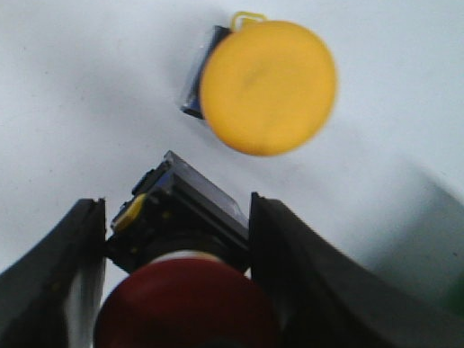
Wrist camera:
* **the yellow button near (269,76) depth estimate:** 115 mm.
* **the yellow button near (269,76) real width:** 36 mm.
